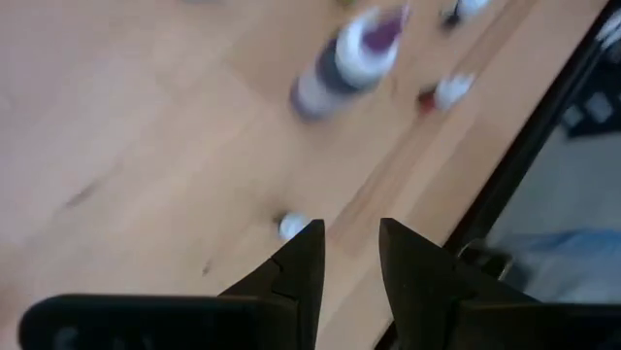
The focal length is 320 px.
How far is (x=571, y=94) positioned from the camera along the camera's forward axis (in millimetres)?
311

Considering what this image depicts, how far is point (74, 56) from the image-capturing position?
18.9 cm

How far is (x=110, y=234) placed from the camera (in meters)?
0.193

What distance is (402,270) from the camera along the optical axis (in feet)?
0.273

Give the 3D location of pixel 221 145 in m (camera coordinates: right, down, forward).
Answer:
(-0.063, -0.022, 0.215)

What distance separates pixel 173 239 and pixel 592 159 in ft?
1.341

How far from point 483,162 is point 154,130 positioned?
10.75 inches

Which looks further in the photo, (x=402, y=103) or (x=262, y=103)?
(x=402, y=103)

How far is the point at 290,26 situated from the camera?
23.2cm

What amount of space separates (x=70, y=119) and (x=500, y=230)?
34.1 cm

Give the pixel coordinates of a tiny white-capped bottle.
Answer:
(291, 226)

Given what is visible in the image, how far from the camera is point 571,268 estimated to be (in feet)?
0.992

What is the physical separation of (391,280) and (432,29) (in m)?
0.254

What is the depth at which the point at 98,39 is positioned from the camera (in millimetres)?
193

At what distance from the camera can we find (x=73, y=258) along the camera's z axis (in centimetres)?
18.7

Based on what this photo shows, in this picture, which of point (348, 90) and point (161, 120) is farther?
point (161, 120)

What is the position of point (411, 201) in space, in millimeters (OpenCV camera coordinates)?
(82, 20, 263)
